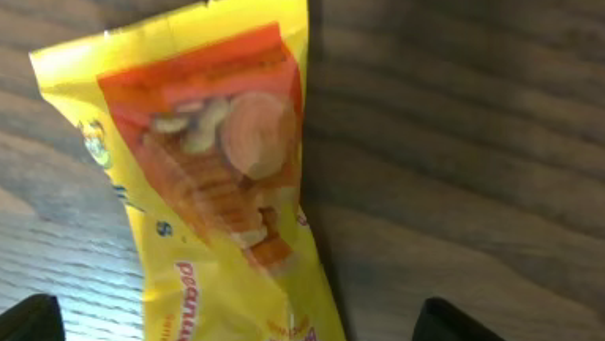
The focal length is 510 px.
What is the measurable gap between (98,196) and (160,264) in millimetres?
34

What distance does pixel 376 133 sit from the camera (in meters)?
0.149

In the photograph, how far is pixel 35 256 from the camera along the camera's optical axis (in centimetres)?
14.0

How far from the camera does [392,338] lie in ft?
0.498

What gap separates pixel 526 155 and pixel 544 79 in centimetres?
2.2

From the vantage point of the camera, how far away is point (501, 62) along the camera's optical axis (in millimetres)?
152

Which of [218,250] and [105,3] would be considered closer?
[218,250]

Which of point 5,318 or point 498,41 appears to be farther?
point 498,41

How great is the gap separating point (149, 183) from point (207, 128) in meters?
0.019

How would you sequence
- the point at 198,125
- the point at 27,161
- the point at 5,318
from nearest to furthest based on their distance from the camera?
the point at 5,318 < the point at 198,125 < the point at 27,161

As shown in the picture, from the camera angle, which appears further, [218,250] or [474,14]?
[474,14]

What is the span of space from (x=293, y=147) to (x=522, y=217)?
0.244ft

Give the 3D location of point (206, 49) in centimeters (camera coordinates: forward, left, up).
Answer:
(11.7, 2.3, 2.8)

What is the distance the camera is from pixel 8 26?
13.6cm

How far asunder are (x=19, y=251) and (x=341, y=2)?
11.7cm

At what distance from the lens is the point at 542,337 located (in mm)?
156

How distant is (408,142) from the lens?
150 millimetres

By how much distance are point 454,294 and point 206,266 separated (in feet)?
0.244

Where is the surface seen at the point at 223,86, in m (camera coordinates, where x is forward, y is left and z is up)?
(0.115, 0.018, 0.019)

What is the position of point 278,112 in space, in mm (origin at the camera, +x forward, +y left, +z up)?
(117, 6, 13)

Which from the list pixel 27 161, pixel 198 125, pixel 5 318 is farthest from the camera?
pixel 27 161

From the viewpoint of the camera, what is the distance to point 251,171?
115mm

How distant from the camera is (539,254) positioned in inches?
6.11
